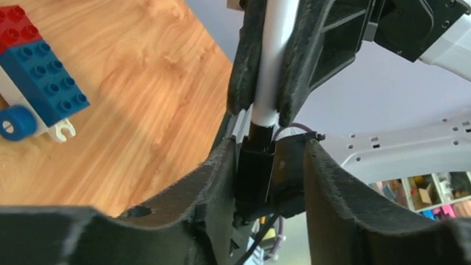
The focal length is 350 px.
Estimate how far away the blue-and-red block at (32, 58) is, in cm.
25.2
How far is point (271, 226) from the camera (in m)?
0.55
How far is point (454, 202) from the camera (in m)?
3.87
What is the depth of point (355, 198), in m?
0.09
